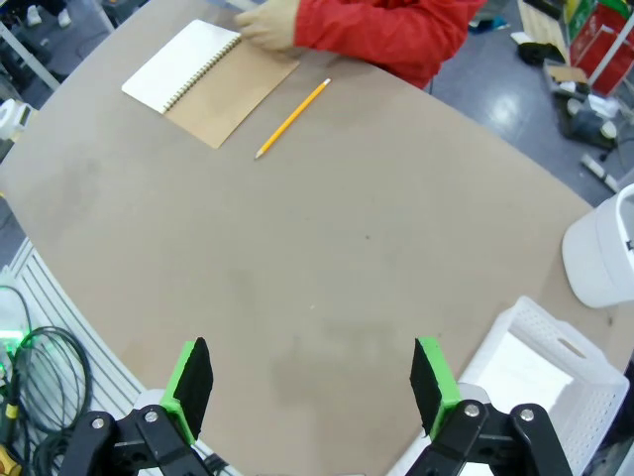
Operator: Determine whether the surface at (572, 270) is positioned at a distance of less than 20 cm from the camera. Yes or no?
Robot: No
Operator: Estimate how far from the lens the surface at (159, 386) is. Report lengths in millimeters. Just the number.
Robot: 423
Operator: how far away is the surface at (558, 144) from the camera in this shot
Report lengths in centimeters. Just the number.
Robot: 142.9
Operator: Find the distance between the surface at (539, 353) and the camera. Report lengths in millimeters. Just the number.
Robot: 393
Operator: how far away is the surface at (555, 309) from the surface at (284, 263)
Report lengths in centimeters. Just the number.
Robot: 37.4
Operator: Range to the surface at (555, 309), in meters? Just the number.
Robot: 0.409
